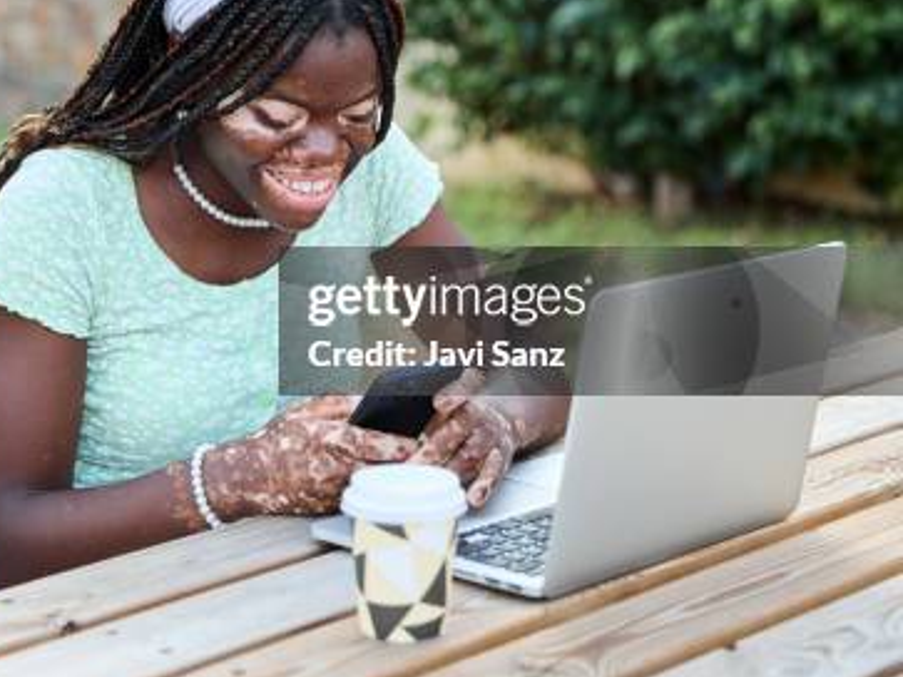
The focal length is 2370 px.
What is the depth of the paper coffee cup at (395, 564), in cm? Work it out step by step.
Opposite edges: (404, 462), (404, 644)
True size ≈ 15.2 cm
Size in the image = 644 - 462 = 182 px
Depth = focal length * true size / size in the image = 2370 * 15.2 / 182 = 197.9 cm
